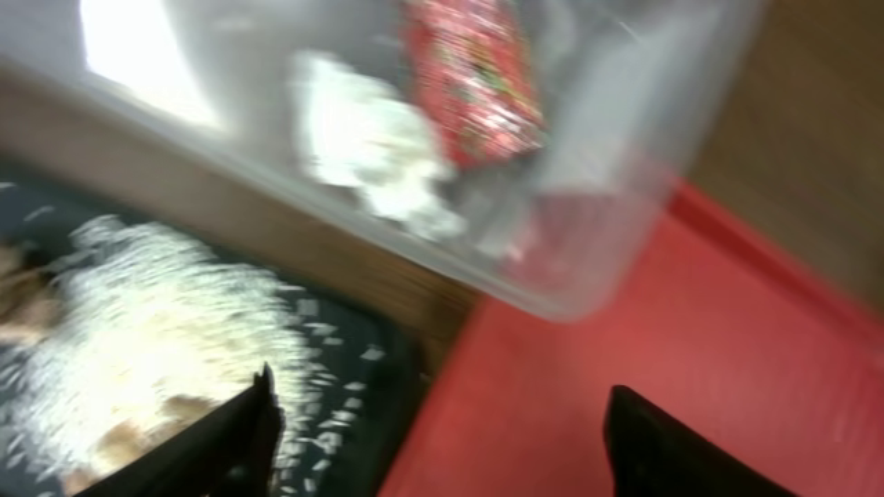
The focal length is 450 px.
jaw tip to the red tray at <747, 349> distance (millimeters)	272
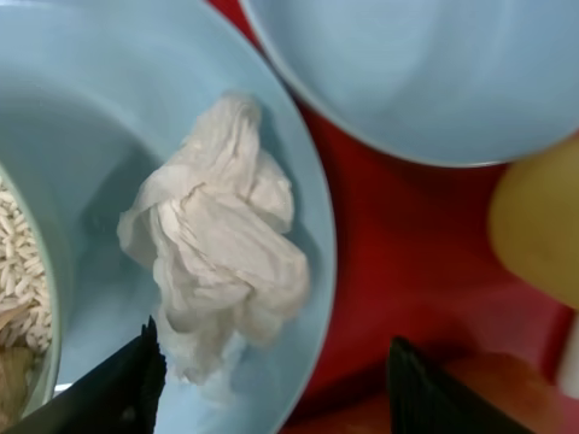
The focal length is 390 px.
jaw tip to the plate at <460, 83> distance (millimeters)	116
